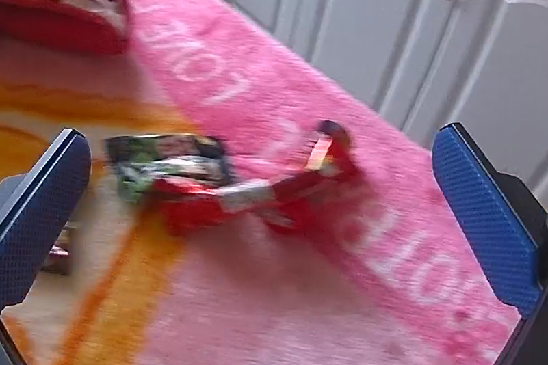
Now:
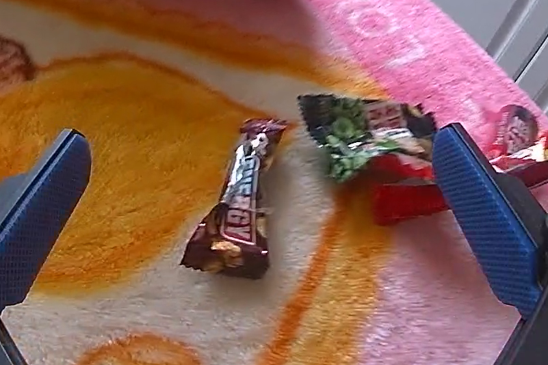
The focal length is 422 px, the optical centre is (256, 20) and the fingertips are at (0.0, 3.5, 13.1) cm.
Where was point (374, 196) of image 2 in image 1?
[165, 212]
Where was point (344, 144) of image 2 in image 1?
[137, 173]
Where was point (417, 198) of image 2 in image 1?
[203, 212]
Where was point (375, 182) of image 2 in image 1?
[163, 201]
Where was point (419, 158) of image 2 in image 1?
[195, 179]
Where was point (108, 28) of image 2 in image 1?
out of view
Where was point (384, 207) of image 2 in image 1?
[174, 221]
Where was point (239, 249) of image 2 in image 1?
[58, 253]
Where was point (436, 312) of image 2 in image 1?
[223, 306]
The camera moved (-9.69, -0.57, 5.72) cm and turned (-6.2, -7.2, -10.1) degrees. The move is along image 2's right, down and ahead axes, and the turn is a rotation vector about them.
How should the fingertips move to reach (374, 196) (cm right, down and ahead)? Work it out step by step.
In image 1: (165, 212)
Lens distortion: too large to triangulate
Depth: about 18.2 cm
Right of the camera: about 5.6 cm
Down from the camera: about 8.3 cm
From the fingertips = (right, down, depth) - fingertips = (5.6, 8.3, 18.2) - (0.0, 3.5, 13.1) = (5.6, 4.8, 5.1) cm
Between the fingers? no
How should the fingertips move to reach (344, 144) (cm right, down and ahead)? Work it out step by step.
In image 1: (137, 173)
Lens distortion: too large to triangulate
Depth: about 19.6 cm
Right of the camera: about 4.3 cm
Down from the camera: about 6.0 cm
From the fingertips = (right, down, depth) - fingertips = (4.3, 6.0, 19.6) - (0.0, 3.5, 13.1) = (4.3, 2.5, 6.5) cm
Between the fingers? no
